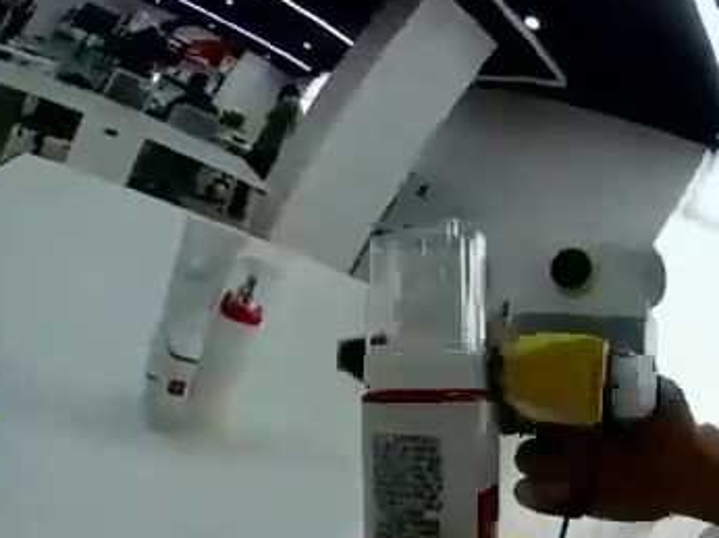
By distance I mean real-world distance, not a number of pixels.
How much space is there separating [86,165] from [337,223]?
1715mm

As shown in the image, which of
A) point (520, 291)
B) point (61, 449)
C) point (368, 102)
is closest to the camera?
point (520, 291)

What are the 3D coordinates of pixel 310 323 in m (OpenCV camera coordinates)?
(-0.091, 0.099, 0.812)

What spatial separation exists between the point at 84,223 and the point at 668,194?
284.1 cm

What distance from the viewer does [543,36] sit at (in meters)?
2.715

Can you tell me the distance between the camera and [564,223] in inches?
105.96

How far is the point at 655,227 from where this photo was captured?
2.209 meters

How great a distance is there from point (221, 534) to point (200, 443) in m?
0.104

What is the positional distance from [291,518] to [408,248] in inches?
12.63

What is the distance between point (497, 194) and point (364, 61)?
138.8cm

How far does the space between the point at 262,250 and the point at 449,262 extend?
3.503 feet

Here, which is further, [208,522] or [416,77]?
[416,77]

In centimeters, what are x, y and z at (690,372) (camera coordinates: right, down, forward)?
(173.2, 47.9, 178.2)

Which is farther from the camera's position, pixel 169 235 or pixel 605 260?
pixel 169 235

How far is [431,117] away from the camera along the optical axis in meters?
2.955

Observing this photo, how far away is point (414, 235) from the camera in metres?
0.107

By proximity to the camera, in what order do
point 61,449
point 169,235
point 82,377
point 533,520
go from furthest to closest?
1. point 169,235
2. point 533,520
3. point 82,377
4. point 61,449

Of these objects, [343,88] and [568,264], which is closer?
[568,264]

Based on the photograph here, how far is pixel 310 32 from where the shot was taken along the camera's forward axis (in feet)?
16.504

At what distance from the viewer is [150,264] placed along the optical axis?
2.191ft

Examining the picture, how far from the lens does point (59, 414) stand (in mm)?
293

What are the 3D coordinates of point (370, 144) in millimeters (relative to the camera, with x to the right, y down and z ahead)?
(59, -844, 2891)

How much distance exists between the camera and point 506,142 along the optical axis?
332.2cm
